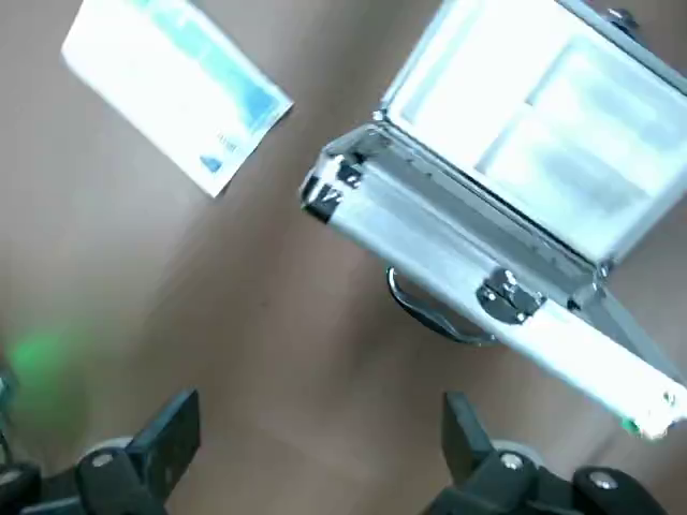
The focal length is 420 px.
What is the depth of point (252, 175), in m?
0.50
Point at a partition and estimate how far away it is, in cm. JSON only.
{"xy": [515, 133], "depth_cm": 37.8}
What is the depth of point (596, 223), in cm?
38.8
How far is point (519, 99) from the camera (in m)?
0.37
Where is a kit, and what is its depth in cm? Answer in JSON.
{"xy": [483, 268], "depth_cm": 21.9}
